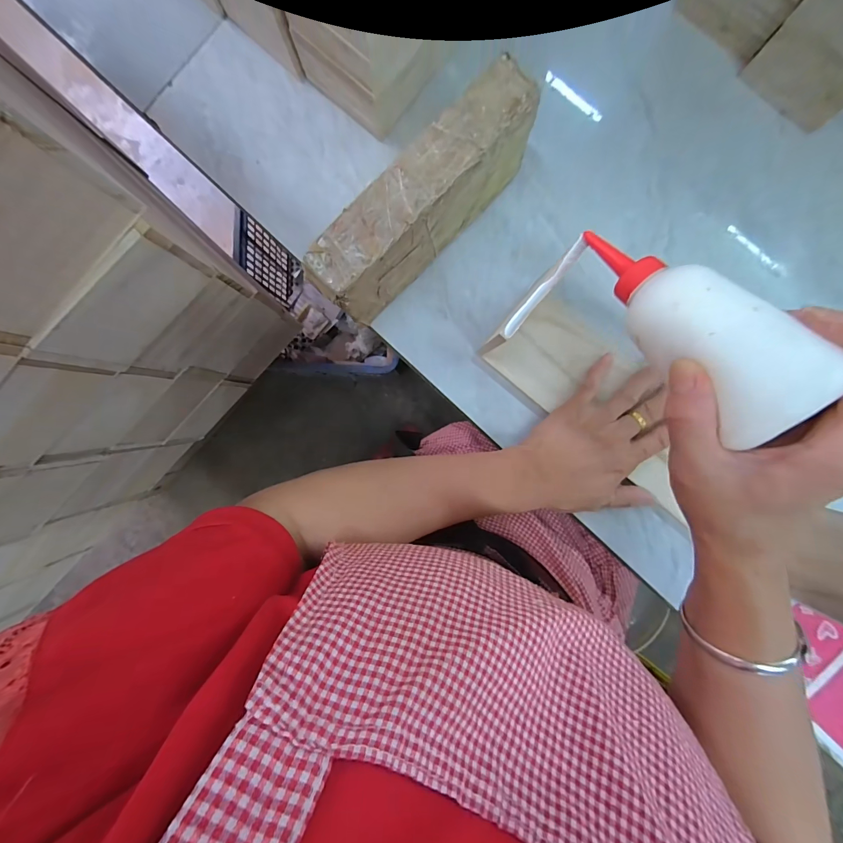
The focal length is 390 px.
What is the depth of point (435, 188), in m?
0.302
